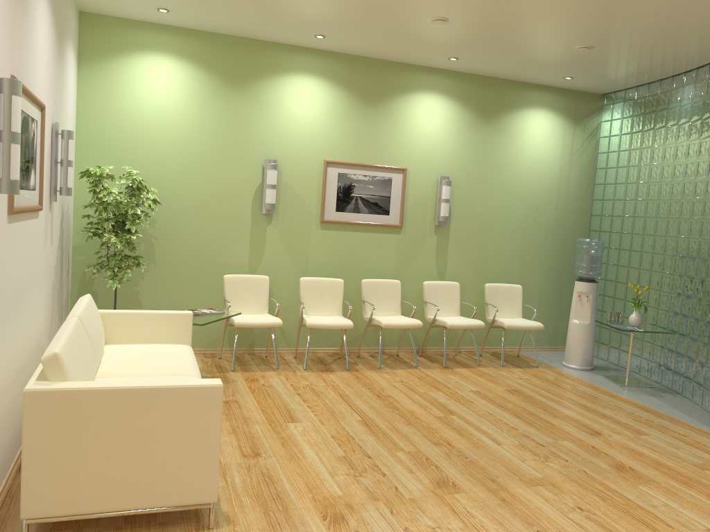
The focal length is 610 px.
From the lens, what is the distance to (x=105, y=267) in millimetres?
5627

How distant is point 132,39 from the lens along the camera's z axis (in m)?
6.05

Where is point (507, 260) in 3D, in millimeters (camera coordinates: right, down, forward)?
(1914, -65, 7699)

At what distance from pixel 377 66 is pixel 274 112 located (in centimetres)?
131

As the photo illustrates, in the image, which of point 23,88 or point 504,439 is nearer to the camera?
point 23,88

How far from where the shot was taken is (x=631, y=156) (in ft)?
24.1

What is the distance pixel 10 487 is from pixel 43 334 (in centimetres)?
138

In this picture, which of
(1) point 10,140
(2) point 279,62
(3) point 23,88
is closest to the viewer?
(1) point 10,140

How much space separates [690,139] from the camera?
6383 mm

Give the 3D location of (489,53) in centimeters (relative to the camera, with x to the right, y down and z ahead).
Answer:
(139, -220, 636)

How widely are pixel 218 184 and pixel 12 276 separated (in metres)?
3.32

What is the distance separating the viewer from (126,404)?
2850 millimetres

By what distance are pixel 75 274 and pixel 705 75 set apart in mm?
6622

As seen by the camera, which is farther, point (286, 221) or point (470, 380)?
point (286, 221)

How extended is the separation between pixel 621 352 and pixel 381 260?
3.09 metres

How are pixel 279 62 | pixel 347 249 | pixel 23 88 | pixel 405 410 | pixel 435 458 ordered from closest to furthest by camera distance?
pixel 23 88 → pixel 435 458 → pixel 405 410 → pixel 279 62 → pixel 347 249

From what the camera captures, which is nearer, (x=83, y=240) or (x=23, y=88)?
(x=23, y=88)

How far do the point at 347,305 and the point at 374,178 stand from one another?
4.87 feet

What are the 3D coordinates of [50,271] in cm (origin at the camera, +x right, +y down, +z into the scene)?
(-233, 4, 471)

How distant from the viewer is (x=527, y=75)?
7186 millimetres

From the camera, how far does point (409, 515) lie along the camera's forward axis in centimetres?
335

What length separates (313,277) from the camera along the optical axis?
6.74 m

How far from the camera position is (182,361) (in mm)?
4218
